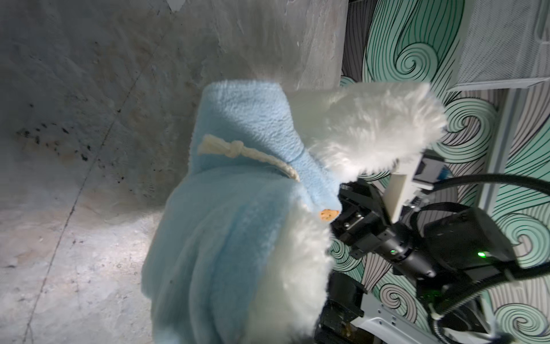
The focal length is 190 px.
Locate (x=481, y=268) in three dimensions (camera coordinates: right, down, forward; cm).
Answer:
(24.0, 9.7, 21.9)

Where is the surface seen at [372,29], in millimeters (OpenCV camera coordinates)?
(328, -445, 622)

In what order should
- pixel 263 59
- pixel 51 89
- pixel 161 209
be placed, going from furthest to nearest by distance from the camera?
pixel 263 59 → pixel 161 209 → pixel 51 89

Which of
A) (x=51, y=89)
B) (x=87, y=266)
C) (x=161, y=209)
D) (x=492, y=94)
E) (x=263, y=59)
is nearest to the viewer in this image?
(x=51, y=89)

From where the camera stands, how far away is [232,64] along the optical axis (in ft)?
0.754

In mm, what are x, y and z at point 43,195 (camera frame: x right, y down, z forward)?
(-139, 10, 118)

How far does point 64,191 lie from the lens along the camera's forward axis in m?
0.125

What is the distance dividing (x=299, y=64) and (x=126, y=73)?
1.013 ft

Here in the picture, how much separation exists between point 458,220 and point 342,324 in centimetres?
29.8

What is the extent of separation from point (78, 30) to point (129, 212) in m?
0.119

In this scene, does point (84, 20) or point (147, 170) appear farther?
point (147, 170)

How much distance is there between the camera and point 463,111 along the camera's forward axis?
1.774ft

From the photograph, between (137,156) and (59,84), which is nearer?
(59,84)

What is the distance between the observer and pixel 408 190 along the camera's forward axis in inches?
8.59

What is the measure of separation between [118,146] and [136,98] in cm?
3.8

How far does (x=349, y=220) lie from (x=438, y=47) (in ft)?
2.056

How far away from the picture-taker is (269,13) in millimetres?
277

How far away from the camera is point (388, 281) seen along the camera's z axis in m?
0.698

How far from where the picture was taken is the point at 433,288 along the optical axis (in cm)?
25.4

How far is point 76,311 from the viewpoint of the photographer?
138mm

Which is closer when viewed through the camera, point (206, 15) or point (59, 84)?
point (59, 84)

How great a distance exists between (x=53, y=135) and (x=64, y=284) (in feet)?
0.307

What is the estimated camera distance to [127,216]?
15.8 cm
